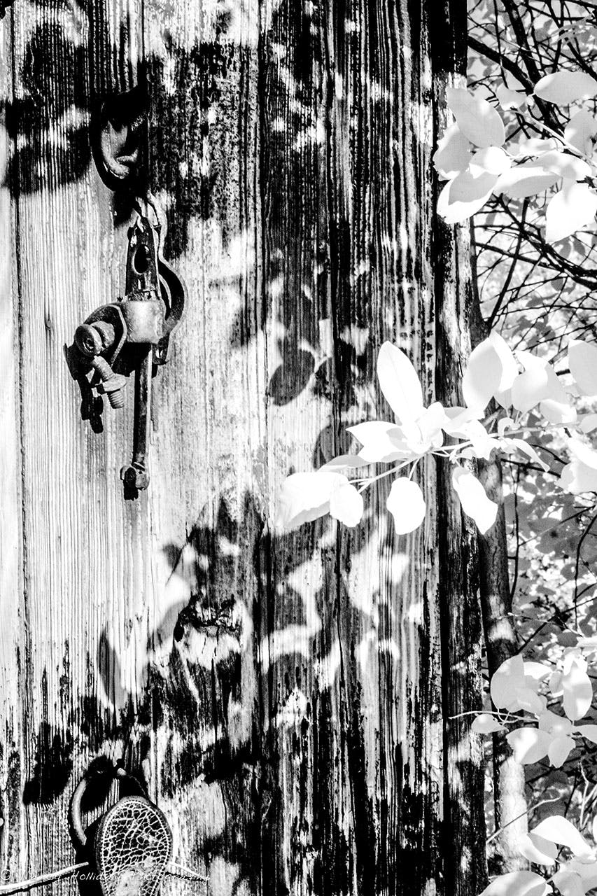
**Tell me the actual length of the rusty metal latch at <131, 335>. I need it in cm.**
20.2

